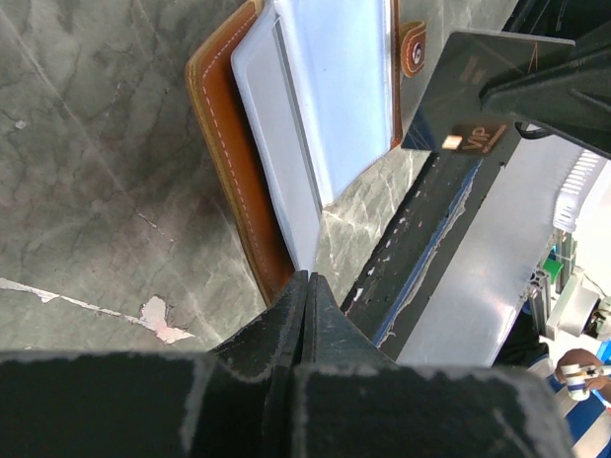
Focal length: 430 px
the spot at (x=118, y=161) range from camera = 14.4 centimetres.
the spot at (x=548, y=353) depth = 109.9 centimetres.
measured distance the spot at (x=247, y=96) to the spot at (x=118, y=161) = 5.7 centimetres.
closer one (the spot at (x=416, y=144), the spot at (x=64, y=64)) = The spot at (x=64, y=64).
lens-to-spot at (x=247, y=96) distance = 11.4 centimetres.
